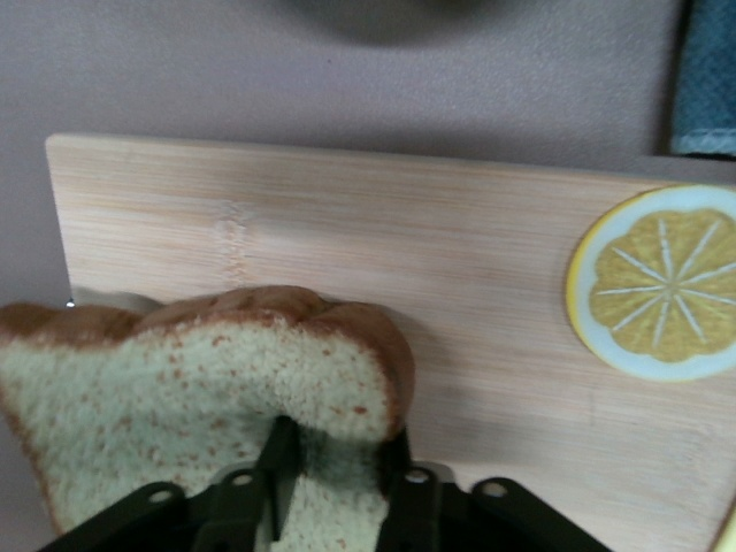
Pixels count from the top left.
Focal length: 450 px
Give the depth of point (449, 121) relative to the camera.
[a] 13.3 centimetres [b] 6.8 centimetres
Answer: a
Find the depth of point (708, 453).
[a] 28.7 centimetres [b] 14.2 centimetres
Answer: b
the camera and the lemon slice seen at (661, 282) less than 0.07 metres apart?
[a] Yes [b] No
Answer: b
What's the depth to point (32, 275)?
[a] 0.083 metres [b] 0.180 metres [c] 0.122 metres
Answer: b
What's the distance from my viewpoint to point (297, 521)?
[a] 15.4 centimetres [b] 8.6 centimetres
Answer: a
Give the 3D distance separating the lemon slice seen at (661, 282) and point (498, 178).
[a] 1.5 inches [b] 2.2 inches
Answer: b
